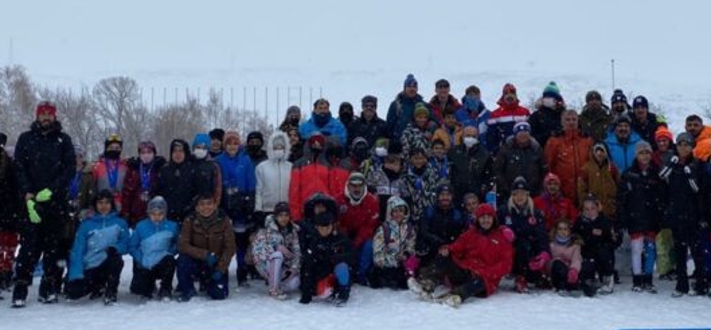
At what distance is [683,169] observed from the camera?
784 cm

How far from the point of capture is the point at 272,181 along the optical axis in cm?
871

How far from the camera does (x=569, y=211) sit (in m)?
8.43

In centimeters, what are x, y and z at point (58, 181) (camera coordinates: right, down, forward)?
(-303, 17, 796)

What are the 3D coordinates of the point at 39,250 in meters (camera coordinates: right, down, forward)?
(-3.24, 0.88, 8.00)

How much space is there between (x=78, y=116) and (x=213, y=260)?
144 feet

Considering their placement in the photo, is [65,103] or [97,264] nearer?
[97,264]

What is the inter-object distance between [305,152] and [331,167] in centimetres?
35

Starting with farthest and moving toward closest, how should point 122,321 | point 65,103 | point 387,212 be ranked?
point 65,103 → point 387,212 → point 122,321

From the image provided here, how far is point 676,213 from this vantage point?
7.82m

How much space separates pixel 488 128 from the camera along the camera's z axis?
9.68 meters

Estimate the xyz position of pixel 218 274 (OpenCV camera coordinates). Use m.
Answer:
(-1.42, 1.14, 7.95)

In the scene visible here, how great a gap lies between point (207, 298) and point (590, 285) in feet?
13.3

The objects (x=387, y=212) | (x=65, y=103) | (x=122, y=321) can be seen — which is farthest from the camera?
(x=65, y=103)

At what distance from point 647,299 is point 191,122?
46.6m

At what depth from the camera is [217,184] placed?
27.6ft

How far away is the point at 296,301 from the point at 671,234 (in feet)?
14.1

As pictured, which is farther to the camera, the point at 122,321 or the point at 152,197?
the point at 152,197

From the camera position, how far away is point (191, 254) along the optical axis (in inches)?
313

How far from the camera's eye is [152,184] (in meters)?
8.65

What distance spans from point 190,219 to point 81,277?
1210mm

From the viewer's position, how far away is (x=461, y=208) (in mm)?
8589

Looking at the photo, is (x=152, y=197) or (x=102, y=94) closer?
(x=152, y=197)
